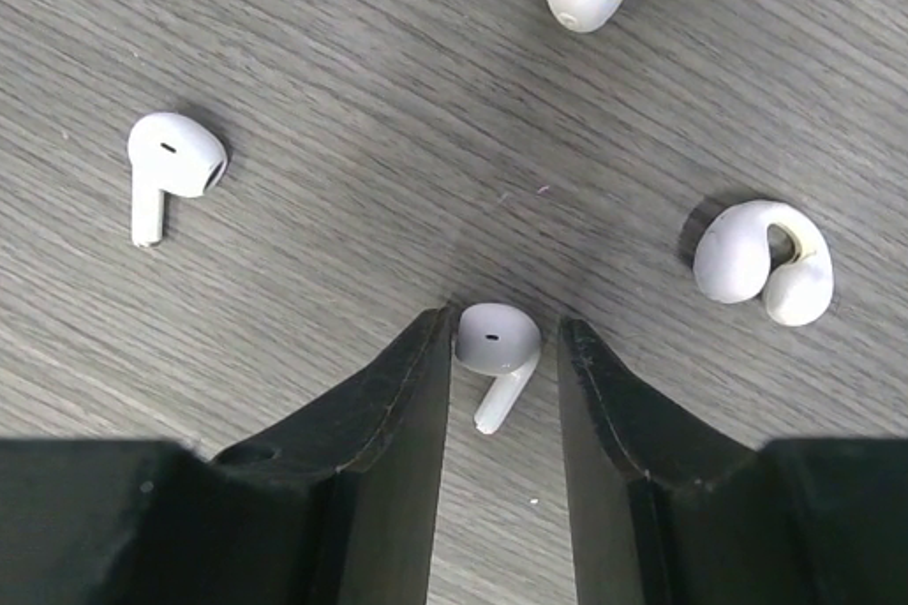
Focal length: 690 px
Measured from the fingertips, the white stemmed earbud seen at (496, 343) is 0.4 cm away.
